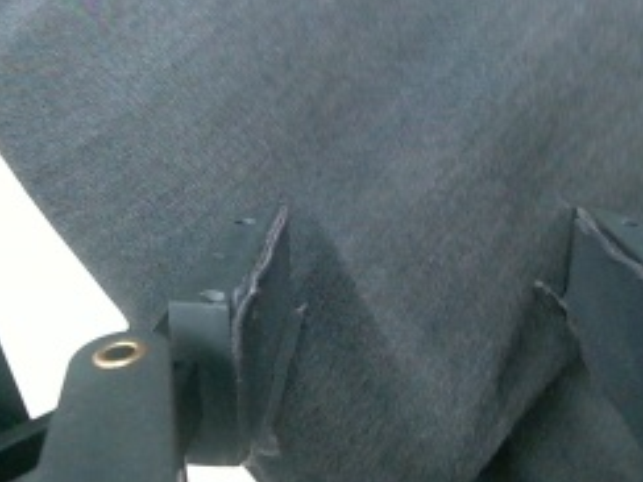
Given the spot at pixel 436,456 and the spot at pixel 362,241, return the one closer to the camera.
spot at pixel 436,456
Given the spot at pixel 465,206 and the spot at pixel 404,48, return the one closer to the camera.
spot at pixel 465,206
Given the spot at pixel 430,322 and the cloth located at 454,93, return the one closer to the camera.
spot at pixel 430,322
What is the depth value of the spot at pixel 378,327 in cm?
11.6
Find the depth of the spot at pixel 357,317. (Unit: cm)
11.9
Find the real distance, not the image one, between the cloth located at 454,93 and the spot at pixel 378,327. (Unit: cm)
6.1
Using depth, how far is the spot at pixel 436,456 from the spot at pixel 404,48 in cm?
10.2
